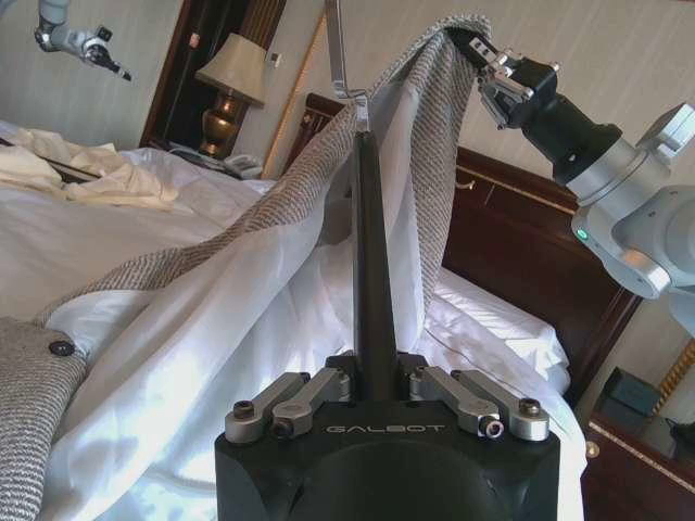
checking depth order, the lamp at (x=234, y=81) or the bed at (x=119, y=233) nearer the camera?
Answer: the bed
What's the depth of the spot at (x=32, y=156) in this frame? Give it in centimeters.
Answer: around 98.6 centimeters
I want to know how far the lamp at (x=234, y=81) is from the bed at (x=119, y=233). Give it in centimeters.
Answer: around 186.8 centimeters
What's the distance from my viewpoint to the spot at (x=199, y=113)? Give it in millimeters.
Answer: around 3716 millimeters
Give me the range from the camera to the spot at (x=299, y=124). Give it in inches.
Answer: around 102.1 inches
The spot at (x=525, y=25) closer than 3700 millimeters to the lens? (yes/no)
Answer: yes
